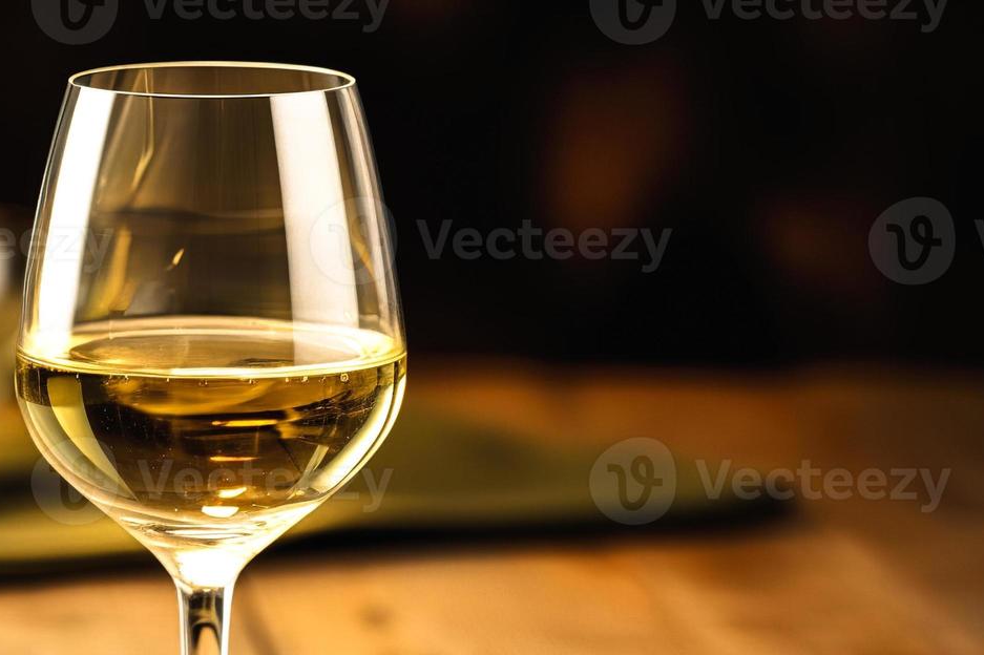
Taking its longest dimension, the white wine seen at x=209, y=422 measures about 7.4 centimetres.
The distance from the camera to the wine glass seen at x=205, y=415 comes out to 63.2 centimetres.
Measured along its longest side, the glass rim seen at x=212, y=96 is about 5.9 centimetres.
